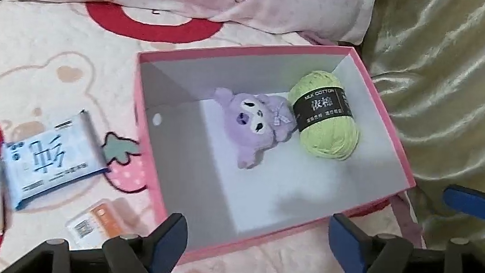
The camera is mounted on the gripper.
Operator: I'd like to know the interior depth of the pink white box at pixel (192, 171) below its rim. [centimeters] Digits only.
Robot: 10.0
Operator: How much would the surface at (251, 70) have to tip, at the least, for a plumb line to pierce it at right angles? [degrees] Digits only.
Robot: 88
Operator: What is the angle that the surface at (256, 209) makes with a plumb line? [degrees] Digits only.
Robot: 88
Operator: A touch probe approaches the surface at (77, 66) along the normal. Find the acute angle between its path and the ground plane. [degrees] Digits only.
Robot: 90
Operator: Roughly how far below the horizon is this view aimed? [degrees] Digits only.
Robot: 59
